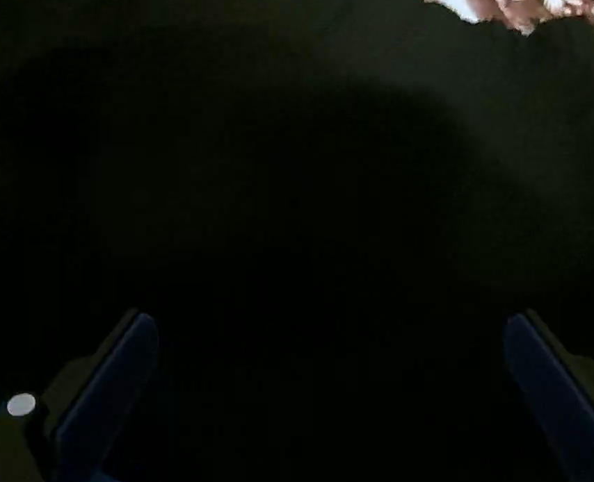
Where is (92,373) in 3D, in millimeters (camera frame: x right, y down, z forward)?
(-48, 32, 88)

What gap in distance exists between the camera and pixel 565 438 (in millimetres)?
75

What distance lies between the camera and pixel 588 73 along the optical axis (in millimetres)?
184

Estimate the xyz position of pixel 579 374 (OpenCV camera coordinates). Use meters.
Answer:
(0.062, 0.032, 0.078)

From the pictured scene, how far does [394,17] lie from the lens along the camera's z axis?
0.644 feet

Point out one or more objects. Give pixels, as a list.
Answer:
- large black garment [265,199]

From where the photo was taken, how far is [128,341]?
107 millimetres

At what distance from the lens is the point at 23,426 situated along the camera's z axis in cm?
6.3

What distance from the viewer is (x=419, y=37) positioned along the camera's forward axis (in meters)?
0.192

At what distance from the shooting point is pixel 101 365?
0.092 m

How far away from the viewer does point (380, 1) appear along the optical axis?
0.658 ft
